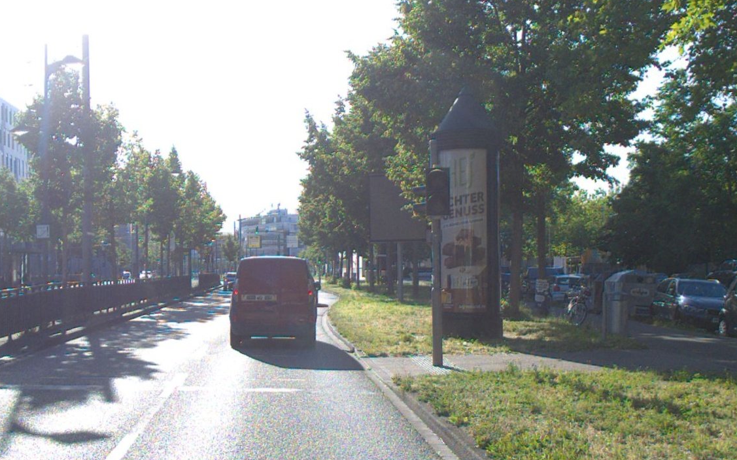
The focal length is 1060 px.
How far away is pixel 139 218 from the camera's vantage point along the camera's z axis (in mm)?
40209

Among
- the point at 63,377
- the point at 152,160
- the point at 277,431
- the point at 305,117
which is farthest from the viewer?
the point at 305,117

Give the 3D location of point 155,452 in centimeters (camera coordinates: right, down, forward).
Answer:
(-189, 189, 925)

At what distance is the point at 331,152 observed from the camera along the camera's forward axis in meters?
58.9

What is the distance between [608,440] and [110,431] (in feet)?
16.0

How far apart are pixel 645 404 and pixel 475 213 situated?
40.1ft

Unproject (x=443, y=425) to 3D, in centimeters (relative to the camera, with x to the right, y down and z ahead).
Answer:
(75, 189, 1068)

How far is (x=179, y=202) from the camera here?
1914 inches

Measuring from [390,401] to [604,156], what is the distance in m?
16.9

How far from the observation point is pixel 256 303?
2026cm

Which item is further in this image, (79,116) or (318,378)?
(79,116)

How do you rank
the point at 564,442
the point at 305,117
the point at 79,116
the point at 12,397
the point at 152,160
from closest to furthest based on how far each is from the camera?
the point at 564,442, the point at 12,397, the point at 79,116, the point at 152,160, the point at 305,117

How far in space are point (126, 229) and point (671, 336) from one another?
21.9m

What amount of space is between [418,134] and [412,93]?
332cm

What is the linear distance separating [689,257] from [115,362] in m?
58.7

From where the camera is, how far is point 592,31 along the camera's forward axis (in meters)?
19.9

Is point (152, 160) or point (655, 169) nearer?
point (152, 160)

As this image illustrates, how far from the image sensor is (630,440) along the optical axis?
8.91m

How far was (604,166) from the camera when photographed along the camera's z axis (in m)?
28.7

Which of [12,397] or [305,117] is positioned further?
[305,117]

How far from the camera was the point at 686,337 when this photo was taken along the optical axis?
24041 millimetres

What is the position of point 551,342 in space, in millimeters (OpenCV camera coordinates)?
(3672, 2148, 21430)

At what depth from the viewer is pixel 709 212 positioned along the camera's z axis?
57733mm
